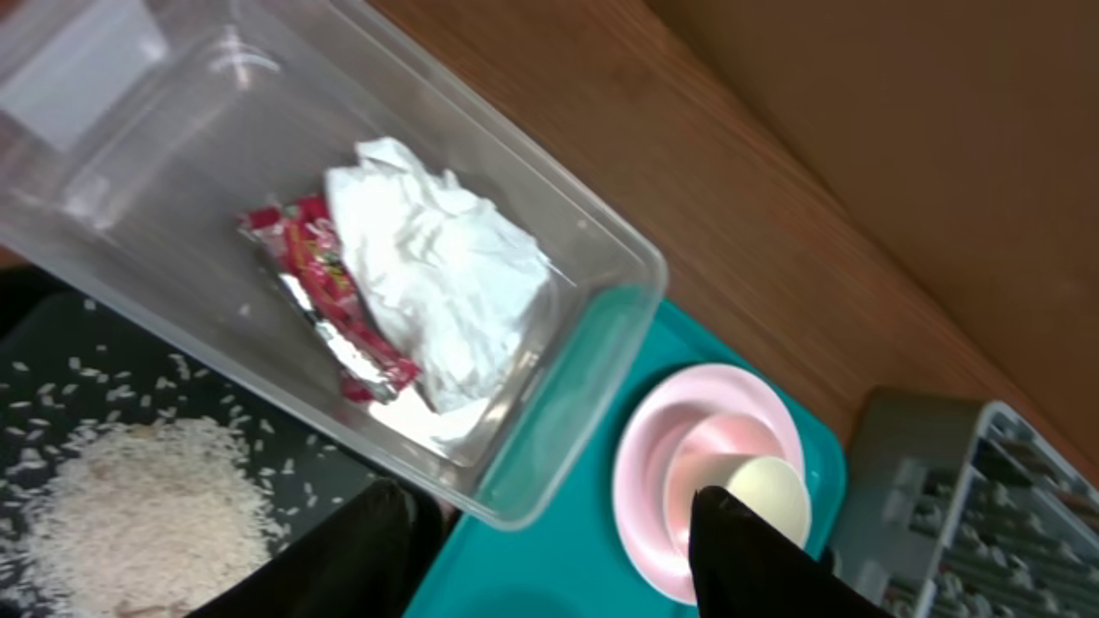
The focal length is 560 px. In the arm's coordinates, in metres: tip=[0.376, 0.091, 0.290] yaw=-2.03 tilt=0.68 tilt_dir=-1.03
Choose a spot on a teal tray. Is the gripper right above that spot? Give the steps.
Teal tray: pixel (552, 569)
Where the gripper would land: (370, 401)
Error right in the image ≈ 0.133 m
Error up in the image ≈ -0.124 m
Image right, in the arm's axes = (cos(yaw), sin(yaw)) = (cos(-2.03), sin(-2.03)) = (-0.443, -0.896)
Image up, in the arm's axes = (-sin(yaw), cos(yaw)) = (0.896, -0.443)
Move = error right × image right + error up × image up = 0.133 × (-0.443, -0.896) + (-0.124) × (0.896, -0.443) = (-0.170, -0.064) m
New position = tip + move = (0.376, 0.091) + (-0.170, -0.064) = (0.206, 0.027) m
Length of the move = √((-0.170)² + (-0.064)²) = 0.182 m
Lined up (within 0.02 m)? 0.182 ≥ 0.02, so no
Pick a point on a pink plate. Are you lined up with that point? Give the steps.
Pink plate: pixel (711, 388)
Where the gripper would land: (370, 401)
Error right in the image ≈ 0.266 m
Error up in the image ≈ 0.006 m
Image right, in the arm's axes = (cos(yaw), sin(yaw)) = (cos(-2.03), sin(-2.03)) = (-0.443, -0.896)
Image up, in the arm's axes = (-sin(yaw), cos(yaw)) = (0.896, -0.443)
Move = error right × image right + error up × image up = 0.266 × (-0.443, -0.896) + 0.006 × (0.896, -0.443) = (-0.112, -0.241) m
New position = tip + move = (0.376, 0.091) + (-0.112, -0.241) = (0.264, -0.150) m
Length of the move = √((-0.112)² + (-0.241)²) = 0.266 m
Lined up (within 0.02 m)? 0.266 ≥ 0.02, so no
